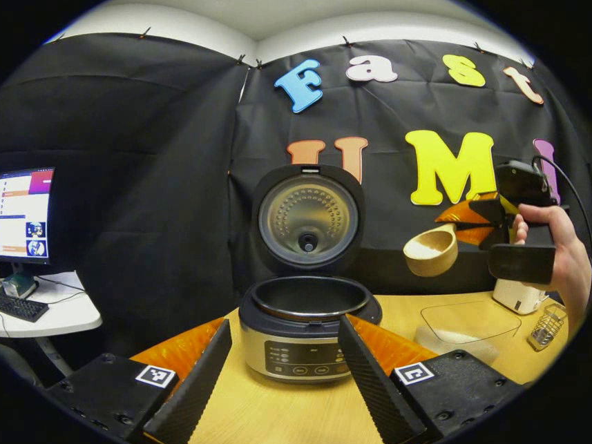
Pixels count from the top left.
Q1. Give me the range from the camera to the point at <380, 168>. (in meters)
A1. 0.703

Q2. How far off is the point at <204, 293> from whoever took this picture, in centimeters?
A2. 82.7

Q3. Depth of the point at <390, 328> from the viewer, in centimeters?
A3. 44.2

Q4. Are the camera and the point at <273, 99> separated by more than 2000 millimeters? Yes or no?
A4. no

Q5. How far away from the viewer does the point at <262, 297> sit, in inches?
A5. 13.3

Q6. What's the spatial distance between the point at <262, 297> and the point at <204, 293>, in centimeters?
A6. 62.6

